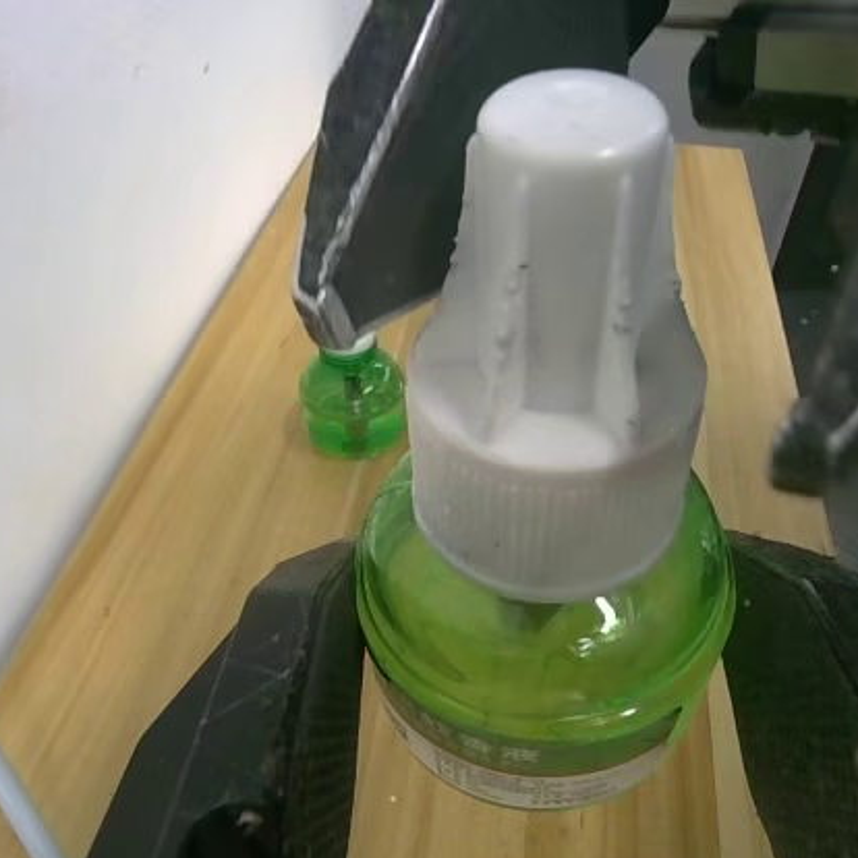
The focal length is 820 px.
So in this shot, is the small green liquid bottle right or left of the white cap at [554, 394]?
left
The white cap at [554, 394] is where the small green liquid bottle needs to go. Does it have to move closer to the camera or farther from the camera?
closer
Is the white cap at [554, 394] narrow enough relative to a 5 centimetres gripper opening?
Yes.
